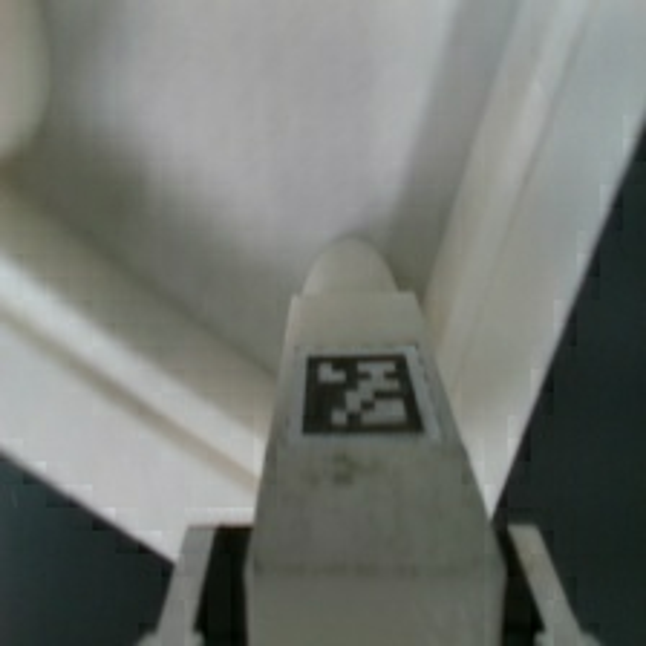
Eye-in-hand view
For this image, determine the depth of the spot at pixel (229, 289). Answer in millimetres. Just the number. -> 142
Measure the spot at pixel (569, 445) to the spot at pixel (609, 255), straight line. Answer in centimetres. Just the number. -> 3.8
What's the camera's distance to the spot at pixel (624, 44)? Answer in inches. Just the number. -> 4.1
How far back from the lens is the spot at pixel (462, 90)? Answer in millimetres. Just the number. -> 130
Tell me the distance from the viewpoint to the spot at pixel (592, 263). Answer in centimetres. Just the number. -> 14.2
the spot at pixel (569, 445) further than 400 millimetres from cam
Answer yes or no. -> No.
